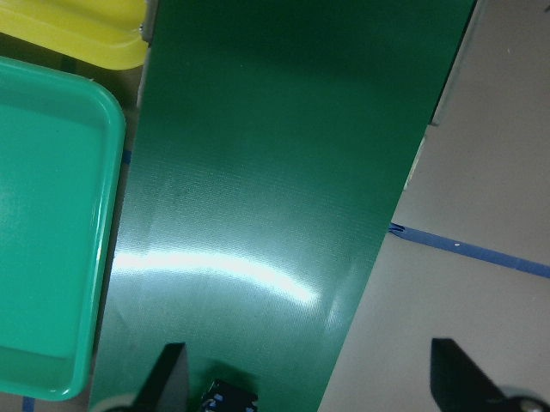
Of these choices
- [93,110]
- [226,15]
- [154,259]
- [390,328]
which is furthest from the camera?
[390,328]

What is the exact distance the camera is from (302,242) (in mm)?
231

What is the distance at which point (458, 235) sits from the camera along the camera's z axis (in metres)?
0.309

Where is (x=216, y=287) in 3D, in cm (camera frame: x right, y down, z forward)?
(-3.8, 5.0, 23.9)

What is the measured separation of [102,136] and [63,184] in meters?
0.047

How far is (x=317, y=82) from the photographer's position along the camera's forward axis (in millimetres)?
206

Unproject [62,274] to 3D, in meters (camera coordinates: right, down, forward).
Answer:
(-0.168, 0.055, 0.307)

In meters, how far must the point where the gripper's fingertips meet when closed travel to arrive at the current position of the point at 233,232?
0.090

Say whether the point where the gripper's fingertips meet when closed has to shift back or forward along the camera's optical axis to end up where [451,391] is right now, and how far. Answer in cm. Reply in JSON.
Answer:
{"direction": "back", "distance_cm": 3.2}

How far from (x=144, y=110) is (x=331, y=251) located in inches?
5.11

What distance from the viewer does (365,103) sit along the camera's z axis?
0.686 feet

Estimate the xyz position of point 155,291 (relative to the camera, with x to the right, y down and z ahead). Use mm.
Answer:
(-75, 53, 239)

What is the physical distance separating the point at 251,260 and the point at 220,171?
0.056m

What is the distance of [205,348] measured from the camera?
0.252m

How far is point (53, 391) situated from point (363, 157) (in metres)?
0.298

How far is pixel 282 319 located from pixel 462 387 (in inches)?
5.45

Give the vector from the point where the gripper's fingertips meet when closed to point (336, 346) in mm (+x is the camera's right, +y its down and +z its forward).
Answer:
(25, 31, 92)

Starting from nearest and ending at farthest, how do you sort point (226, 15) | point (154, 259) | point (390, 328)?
point (226, 15), point (154, 259), point (390, 328)

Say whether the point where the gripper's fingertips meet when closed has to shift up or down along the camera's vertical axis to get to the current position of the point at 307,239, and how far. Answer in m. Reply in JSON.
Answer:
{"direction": "up", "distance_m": 0.039}

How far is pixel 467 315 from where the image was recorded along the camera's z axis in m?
0.331

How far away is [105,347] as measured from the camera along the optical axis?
0.250 meters

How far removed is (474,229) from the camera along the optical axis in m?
0.308

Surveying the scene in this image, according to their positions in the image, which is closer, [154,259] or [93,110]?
[154,259]

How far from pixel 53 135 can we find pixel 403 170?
0.234 m

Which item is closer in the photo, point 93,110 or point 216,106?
point 216,106

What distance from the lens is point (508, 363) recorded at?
34.7cm

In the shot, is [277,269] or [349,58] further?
[277,269]
